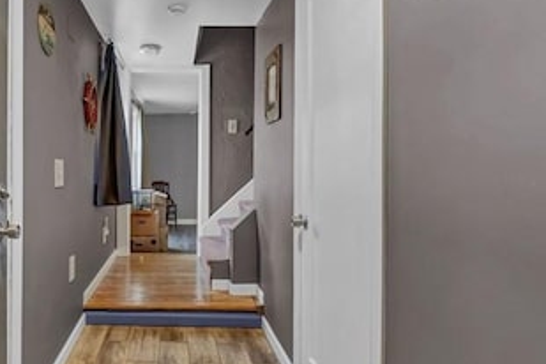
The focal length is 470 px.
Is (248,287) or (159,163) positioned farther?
(159,163)

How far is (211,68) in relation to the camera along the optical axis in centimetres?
440

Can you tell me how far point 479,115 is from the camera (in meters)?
1.03

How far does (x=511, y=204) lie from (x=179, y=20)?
9.65ft

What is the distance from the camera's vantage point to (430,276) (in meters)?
1.22

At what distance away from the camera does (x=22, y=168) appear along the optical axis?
167 cm

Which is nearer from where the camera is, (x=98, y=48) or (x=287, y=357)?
(x=287, y=357)

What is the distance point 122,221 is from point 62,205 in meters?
2.86

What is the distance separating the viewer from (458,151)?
1.10 meters

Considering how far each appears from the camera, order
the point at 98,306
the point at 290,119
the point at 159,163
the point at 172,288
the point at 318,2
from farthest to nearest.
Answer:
the point at 159,163
the point at 172,288
the point at 98,306
the point at 290,119
the point at 318,2

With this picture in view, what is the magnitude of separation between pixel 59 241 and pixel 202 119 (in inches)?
89.2

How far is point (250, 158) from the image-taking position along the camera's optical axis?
442cm

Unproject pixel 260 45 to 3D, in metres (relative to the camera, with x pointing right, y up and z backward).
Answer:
(-0.12, 0.99, -3.39)

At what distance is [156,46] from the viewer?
4089 mm

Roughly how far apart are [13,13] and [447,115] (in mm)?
1493

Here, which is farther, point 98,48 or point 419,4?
point 98,48

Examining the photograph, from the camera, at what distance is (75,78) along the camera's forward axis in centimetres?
275

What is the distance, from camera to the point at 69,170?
264cm

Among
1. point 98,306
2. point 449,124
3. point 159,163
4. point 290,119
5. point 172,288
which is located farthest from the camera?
point 159,163

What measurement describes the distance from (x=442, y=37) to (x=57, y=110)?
192 centimetres

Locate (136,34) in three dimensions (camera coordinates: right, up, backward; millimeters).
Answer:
(-1143, 1231, -3708)

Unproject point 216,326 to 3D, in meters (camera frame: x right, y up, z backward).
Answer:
(-0.41, -0.97, -3.19)

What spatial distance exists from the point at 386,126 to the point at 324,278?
807mm
